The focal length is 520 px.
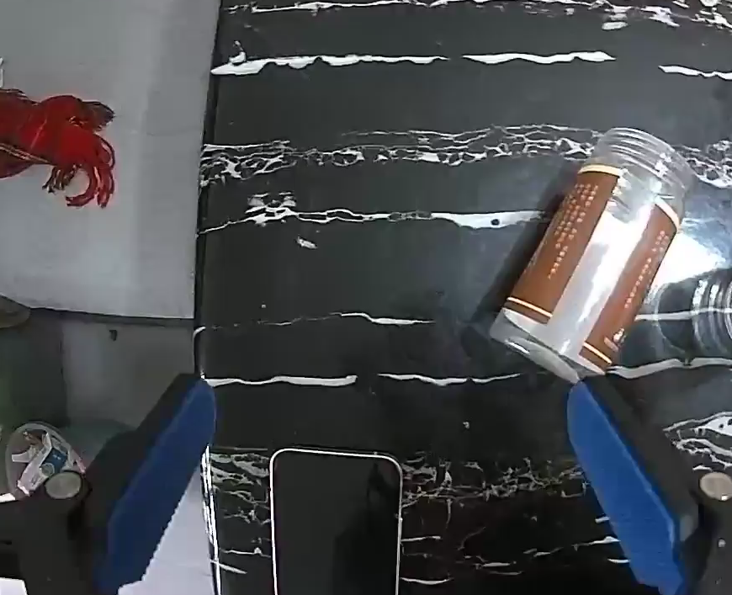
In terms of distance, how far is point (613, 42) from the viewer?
272 mm

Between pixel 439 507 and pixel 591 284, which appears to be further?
pixel 439 507

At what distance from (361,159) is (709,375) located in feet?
0.815

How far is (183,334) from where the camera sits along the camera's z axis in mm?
1095

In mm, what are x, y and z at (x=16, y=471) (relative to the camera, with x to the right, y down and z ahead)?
(-710, 378, 837)

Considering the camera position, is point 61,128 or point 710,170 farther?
point 61,128

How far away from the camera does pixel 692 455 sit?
0.260 m

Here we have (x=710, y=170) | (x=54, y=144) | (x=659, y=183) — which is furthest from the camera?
(x=54, y=144)

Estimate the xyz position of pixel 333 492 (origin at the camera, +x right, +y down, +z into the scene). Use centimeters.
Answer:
(-1.9, 11.1, 27.9)

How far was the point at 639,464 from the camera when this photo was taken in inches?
3.19

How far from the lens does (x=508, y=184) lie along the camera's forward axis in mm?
279

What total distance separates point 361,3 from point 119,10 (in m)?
0.566

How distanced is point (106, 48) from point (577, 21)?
663 millimetres

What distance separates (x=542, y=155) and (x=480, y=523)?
0.216m

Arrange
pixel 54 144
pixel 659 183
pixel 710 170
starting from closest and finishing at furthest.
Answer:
pixel 659 183, pixel 710 170, pixel 54 144

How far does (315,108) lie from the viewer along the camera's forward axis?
0.293 m

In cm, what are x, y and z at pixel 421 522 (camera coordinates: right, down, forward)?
(3.0, 13.1, 27.9)

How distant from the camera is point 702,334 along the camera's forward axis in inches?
10.33

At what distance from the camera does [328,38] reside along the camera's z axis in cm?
29.3

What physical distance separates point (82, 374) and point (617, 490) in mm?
1276

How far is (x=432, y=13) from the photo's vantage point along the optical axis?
286 millimetres

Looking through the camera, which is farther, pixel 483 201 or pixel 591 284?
pixel 483 201

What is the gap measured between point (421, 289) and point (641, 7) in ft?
0.793
